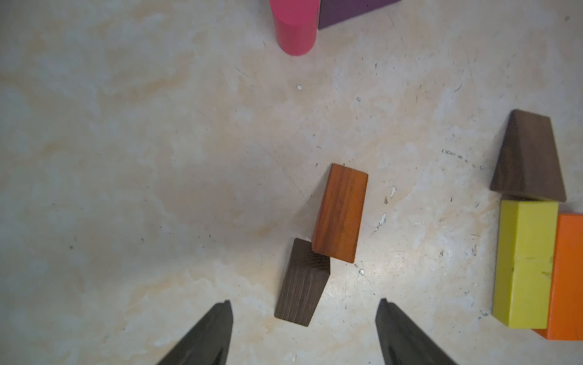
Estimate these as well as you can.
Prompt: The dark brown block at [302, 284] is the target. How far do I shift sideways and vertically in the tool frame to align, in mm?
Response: 3 right; 32 down

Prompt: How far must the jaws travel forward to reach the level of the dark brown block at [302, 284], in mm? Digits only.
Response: 40

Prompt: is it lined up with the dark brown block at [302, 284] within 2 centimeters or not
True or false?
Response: false

